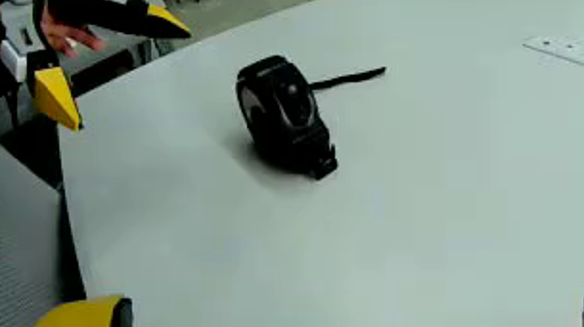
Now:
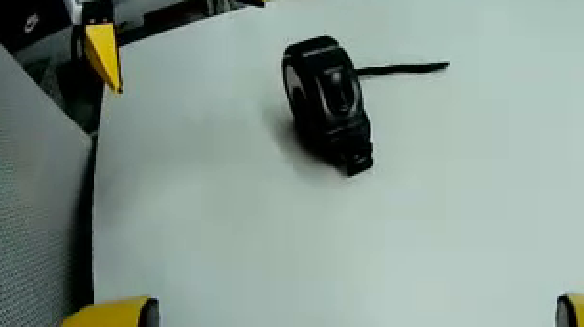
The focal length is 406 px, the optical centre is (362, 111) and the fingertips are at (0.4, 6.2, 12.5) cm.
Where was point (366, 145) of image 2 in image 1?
[328, 149]
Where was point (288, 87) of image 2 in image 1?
[244, 108]
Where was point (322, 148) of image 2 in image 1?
[284, 160]
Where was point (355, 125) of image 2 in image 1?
[314, 132]
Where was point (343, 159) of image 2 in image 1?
[309, 165]
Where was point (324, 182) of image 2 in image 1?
[291, 191]
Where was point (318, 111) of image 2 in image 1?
[280, 124]
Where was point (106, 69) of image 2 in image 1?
[64, 108]
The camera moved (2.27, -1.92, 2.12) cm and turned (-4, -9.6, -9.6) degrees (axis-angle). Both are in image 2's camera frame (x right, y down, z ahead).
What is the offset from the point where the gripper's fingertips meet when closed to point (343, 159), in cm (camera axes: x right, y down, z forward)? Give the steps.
In image 1: (309, 165)
Lens distortion: small
Corrected for the turn = (309, 165) rotated by (4, 9.6, 9.6) degrees = (371, 132)
Parallax in x = 371 - 343 = 28 px
Pixels from centre = 371 - 362 = 9 px
Depth = (focal length * move right - pixels from centre * move ahead) / parallax = (406 * 2.27 - 9 * 2.12) / 28 = (921.62 - 19.08) / 28 = 902.54 / 28 = 32.2 cm
Right of the camera = (x - centre x) * depth / focal length = (343 - 362) * 32.2 / 406 = -1.5 cm
Down from the camera = (y - centre y) * depth / focal length = (159 - 111) * 32.2 / 406 = 3.8 cm
Offset = (right, down, depth) - fingertips = (-1.5, 3.8, 32.2) - (0.4, 6.2, 12.5) = (-1.9, -2.4, 19.7) cm
Between the fingers? no
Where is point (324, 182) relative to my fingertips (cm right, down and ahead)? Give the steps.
In image 1: (291, 191)
Lens distortion: small
Corrected for the turn = (291, 191) rotated by (4, 9.6, 9.6) degrees = (350, 154)
Parallax in y = 154 - 182 = -28 px
Pixels from centre = 154 - 111 = 43 px
Depth = (focal length * move down - pixels from centre * move ahead) / parallax = (406 * (-1.92) - 43 * 2.12) / (-28) = (-779.52 - 91.16) / (-28) = -870.68 / (-28) = 31.1 cm
Right of the camera = (x - centre x) * depth / focal length = (324 - 362) * 31.1 / 406 = -2.9 cm
Down from the camera = (y - centre y) * depth / focal length = (182 - 111) * 31.1 / 406 = 5.4 cm
Offset = (right, down, depth) - fingertips = (-2.9, 5.4, 31.1) - (0.4, 6.2, 12.5) = (-3.3, -0.8, 18.6) cm
Between the fingers? no
